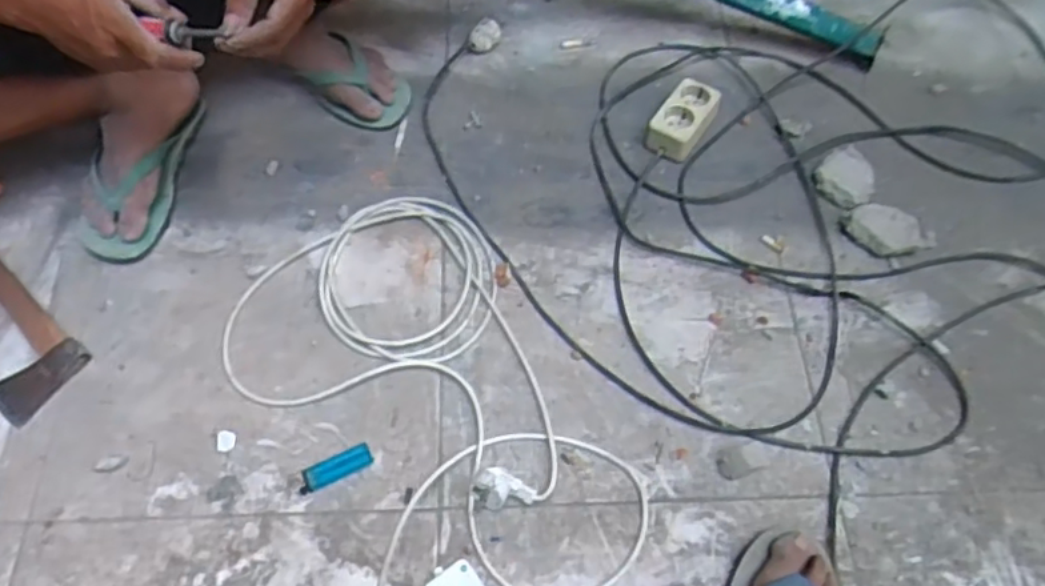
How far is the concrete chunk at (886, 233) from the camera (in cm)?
91.5
